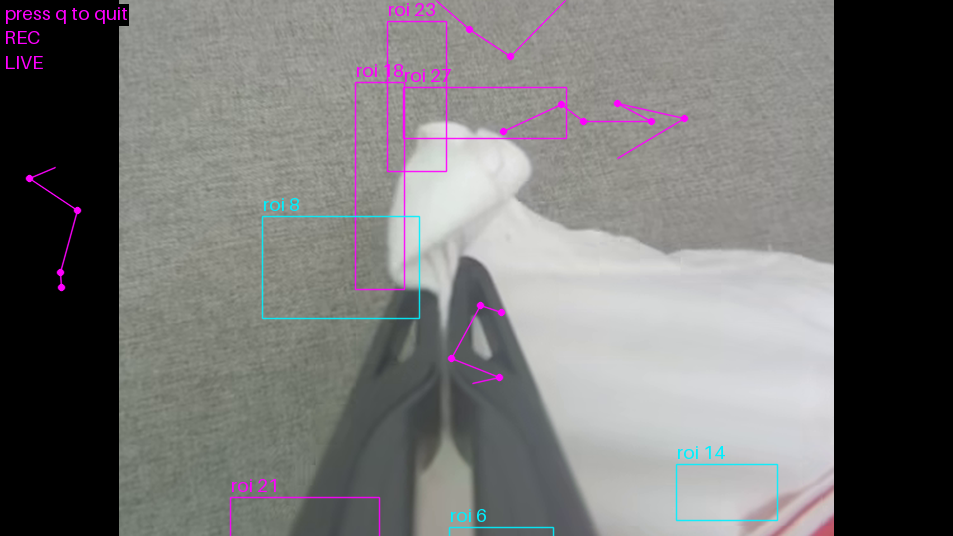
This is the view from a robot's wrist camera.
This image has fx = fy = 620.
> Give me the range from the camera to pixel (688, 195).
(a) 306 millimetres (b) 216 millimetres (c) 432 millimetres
b
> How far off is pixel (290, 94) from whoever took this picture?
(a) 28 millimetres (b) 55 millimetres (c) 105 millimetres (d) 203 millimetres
d
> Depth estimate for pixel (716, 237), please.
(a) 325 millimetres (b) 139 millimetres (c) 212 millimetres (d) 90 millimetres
c
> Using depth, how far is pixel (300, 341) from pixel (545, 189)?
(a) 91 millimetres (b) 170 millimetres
a
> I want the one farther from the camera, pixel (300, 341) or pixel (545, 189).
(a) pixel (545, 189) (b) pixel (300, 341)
a
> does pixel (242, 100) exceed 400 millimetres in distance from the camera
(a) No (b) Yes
a
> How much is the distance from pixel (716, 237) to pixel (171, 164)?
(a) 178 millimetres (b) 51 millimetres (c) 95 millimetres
a
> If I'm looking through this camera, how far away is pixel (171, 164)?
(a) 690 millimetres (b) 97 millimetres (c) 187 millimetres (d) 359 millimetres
c
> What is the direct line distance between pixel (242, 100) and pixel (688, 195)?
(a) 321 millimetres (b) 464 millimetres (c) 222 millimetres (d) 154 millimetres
d
